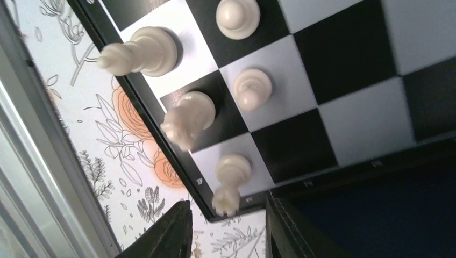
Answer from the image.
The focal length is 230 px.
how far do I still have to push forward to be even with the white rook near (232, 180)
1.7 cm
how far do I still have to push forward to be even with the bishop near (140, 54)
0.9 cm
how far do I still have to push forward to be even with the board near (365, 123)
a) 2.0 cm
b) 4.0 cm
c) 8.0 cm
a) 2.0 cm
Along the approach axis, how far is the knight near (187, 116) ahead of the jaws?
0.8 cm
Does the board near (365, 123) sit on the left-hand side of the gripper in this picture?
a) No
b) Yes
a) No
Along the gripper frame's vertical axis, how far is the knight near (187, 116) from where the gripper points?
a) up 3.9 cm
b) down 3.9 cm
a) up 3.9 cm
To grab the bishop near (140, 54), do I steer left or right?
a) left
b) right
a) left
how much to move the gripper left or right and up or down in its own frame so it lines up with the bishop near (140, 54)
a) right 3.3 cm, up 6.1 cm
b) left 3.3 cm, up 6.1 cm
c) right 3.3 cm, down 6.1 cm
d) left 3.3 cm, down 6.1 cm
b) left 3.3 cm, up 6.1 cm
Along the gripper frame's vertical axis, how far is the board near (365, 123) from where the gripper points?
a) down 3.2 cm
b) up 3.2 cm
b) up 3.2 cm
